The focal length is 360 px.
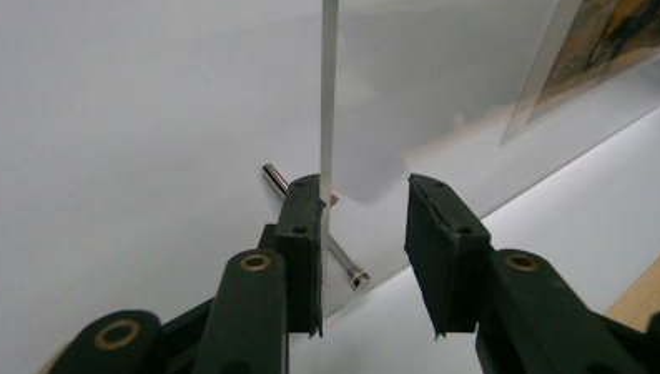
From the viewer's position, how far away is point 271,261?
71 millimetres

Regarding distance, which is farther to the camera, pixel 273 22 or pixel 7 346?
pixel 273 22

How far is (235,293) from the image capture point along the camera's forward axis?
0.206 feet

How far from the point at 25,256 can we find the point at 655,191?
302 mm

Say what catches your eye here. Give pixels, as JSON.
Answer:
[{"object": "metal peg", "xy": [346, 263]}]

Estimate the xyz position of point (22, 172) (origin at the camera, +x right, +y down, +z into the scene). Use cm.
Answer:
(-12.5, -0.6, 14.5)

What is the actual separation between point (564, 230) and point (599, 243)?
1.8cm

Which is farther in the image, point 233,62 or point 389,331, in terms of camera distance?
point 233,62

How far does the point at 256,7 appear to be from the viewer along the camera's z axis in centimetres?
23.4

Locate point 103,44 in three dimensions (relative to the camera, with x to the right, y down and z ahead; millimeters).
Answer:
(-122, -77, 193)

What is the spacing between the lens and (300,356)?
0.408 feet

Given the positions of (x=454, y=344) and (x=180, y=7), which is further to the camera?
(x=180, y=7)

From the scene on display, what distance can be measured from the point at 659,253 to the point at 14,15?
356 mm

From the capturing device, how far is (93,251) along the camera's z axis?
5.20 inches

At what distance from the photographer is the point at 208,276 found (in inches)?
5.29

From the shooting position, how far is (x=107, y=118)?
166 millimetres

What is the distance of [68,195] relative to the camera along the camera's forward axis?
142 millimetres

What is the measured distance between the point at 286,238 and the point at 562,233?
157mm
